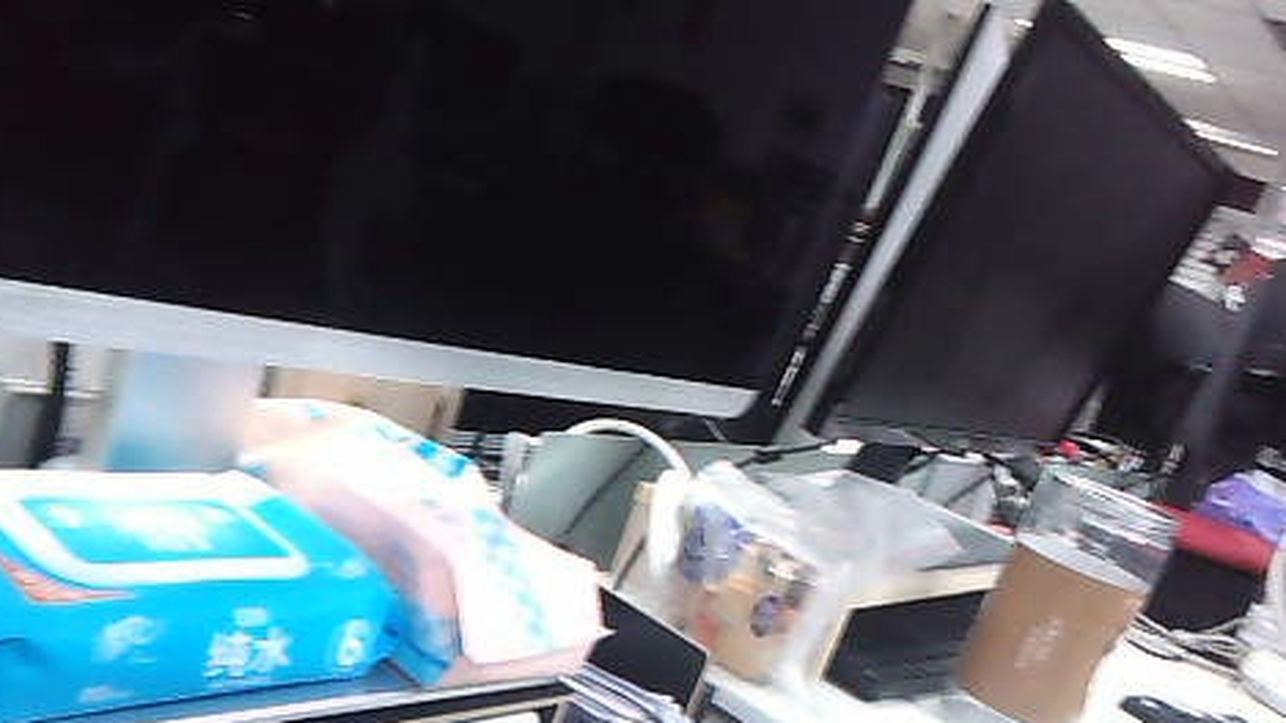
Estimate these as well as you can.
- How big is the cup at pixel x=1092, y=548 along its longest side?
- I'd say 183 millimeters.
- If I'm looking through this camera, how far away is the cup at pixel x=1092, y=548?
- Maybe 917 millimeters.
